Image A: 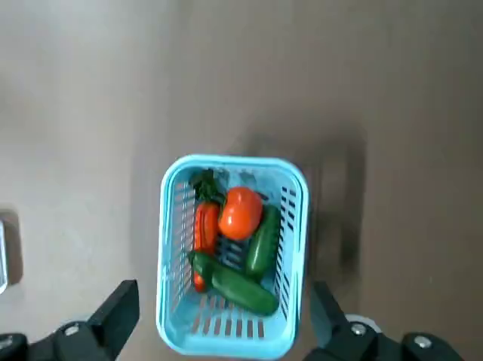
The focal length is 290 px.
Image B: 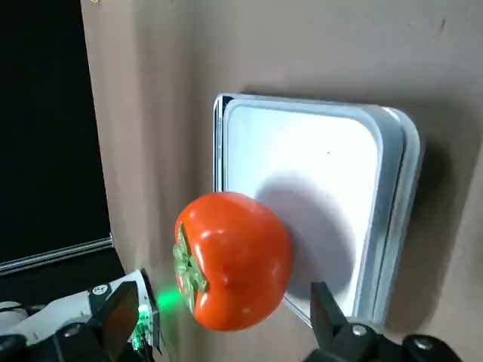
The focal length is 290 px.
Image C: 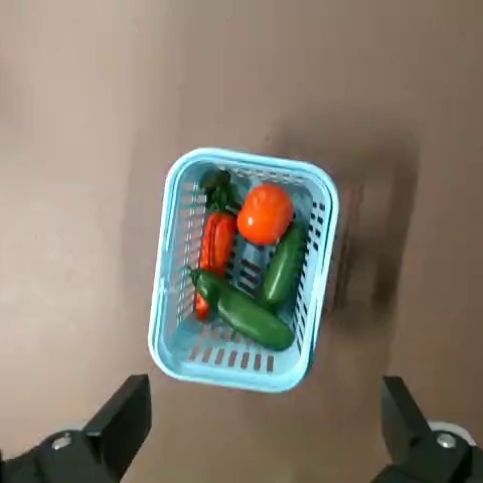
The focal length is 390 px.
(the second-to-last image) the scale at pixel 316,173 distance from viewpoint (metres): 0.172
